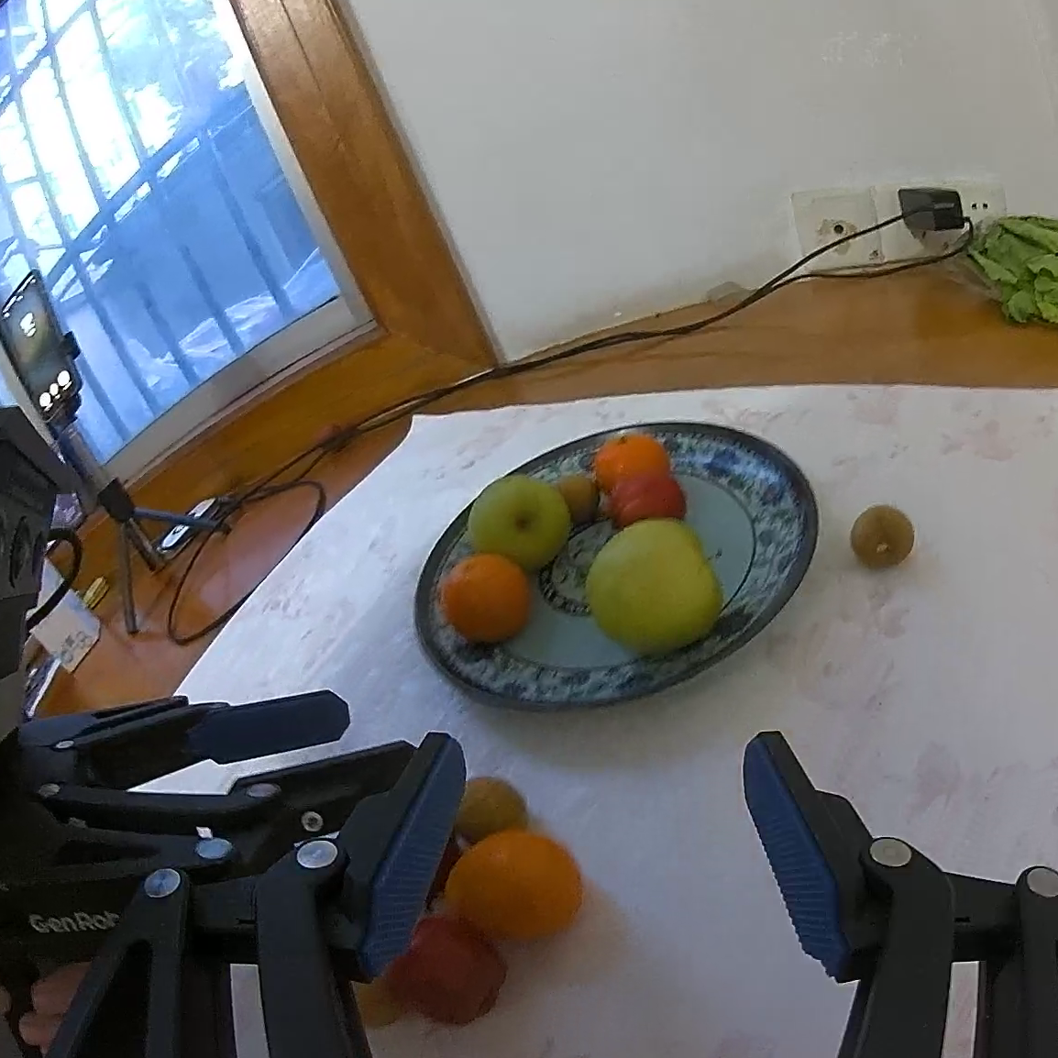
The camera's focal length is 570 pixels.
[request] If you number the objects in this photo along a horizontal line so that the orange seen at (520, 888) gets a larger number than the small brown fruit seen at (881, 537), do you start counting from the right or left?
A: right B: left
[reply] A
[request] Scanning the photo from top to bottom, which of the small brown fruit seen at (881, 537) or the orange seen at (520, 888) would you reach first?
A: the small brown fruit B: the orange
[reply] A
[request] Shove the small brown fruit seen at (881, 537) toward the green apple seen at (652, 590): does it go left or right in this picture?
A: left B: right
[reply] A
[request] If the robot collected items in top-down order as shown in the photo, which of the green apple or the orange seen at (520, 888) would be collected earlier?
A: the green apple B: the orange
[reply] A
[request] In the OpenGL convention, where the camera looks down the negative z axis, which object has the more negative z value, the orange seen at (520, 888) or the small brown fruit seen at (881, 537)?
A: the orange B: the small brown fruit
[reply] B
